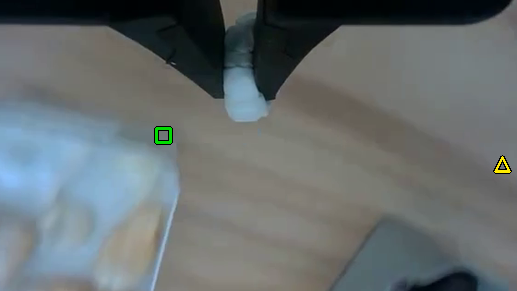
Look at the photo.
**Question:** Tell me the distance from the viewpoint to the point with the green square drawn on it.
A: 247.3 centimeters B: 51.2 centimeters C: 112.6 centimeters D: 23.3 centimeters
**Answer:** D: 23.3 centimeters

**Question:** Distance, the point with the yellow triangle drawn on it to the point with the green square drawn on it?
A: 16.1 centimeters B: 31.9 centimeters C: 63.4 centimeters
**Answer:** B: 31.9 centimeters

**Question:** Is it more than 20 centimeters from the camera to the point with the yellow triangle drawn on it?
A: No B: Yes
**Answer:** B: Yes

